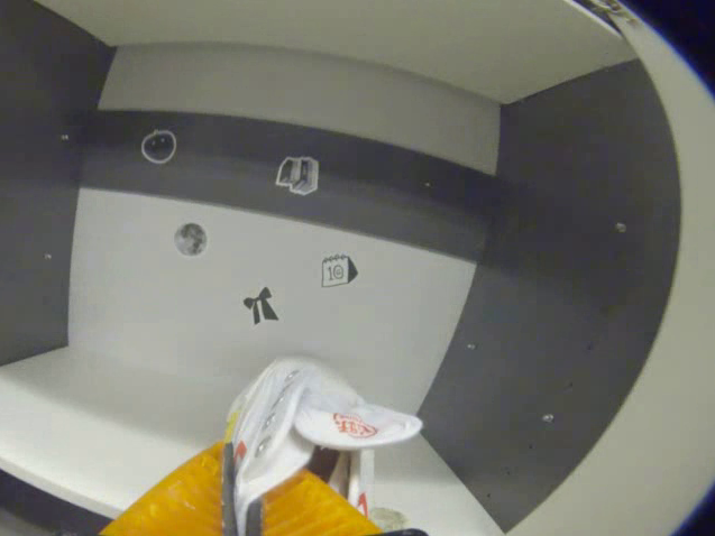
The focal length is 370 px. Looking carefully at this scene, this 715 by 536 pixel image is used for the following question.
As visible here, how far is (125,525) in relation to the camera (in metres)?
0.056

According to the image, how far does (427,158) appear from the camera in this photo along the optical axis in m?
0.412

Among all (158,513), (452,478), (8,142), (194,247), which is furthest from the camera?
(194,247)

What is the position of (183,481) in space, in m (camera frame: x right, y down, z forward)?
(-0.051, 0.080, 0.089)

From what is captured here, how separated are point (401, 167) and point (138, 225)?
1.055 ft

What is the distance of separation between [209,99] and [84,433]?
1.396 feet

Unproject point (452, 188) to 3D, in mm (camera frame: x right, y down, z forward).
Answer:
(121, -107, 420)

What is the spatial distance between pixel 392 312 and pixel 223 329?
0.205 m

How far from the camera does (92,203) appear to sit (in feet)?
1.160

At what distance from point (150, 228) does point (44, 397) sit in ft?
0.829

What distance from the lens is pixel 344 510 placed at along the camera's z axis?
0.087 metres

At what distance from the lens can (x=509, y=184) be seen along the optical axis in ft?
1.270

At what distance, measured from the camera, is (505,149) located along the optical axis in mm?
400

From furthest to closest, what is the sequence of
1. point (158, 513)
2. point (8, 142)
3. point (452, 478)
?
point (452, 478) → point (8, 142) → point (158, 513)

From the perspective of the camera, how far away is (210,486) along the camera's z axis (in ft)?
0.297

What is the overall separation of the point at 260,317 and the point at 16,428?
0.299 meters

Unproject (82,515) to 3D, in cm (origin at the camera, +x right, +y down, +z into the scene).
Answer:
(-28.9, 33.2, 22.9)

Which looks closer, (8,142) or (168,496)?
(168,496)

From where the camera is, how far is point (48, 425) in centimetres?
18.3

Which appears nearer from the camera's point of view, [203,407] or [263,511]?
[263,511]

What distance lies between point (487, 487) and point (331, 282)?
0.976ft

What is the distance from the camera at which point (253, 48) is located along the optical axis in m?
0.362

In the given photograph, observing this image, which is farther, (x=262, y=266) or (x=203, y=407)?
(x=262, y=266)
